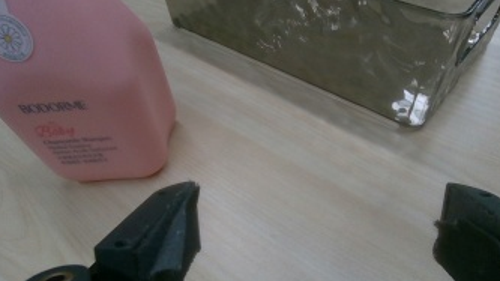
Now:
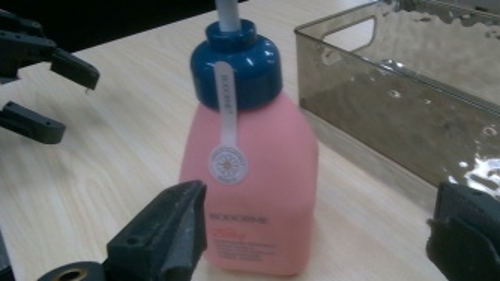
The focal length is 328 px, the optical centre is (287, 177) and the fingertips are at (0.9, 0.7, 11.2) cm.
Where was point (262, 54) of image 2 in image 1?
out of view
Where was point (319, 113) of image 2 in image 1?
[192, 28]
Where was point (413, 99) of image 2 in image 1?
out of view
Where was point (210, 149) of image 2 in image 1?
out of view
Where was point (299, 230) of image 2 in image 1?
[130, 114]
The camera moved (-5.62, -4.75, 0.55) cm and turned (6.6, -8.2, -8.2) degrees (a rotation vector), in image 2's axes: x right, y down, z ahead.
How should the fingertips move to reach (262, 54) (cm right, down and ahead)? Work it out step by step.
Match in image 1: out of view, so can't triangulate
Estimated depth ~ 12.8 cm
Right of the camera = (x - centre x) * depth / focal length = (262 - 287) * 12.8 / 328 = -1.0 cm
Down from the camera = (y - centre y) * depth / focal length = (54 - 177) * 12.8 / 328 = -4.8 cm
Offset = (right, down, depth) - fingertips = (-1.0, -4.8, 12.8) - (0.9, 0.7, 11.2) = (-1.9, -5.5, 1.6) cm
Would closing now pinch that exact spot? no
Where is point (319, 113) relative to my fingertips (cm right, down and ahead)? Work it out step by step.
Match in image 1: (192, 28)
Lens distortion: small
With the camera's turn undone = (192, 28) rotated by (-6.6, 8.2, 8.2) degrees = (262, 67)
Parallax in x = 262 - 319 = -57 px
Pixels from centre = 262 - 287 = -25 px
Depth = (focal length * move right - pixels from centre * move ahead) / parallax = (328 * (-5.62) - (-25) * 0.55) / (-57) = (-1843.36 - (-13.75)) / (-57) = -1829.61 / (-57) = 32.1 cm
Right of the camera = (x - centre x) * depth / focal length = (319 - 287) * 32.1 / 328 = 3.1 cm
Down from the camera = (y - centre y) * depth / focal length = (113 - 177) * 32.1 / 328 = -6.3 cm
Offset = (right, down, depth) - fingertips = (3.1, -6.3, 32.1) - (0.9, 0.7, 11.2) = (2.2, -7.0, 20.9) cm
Would closing now pinch that exact spot? no
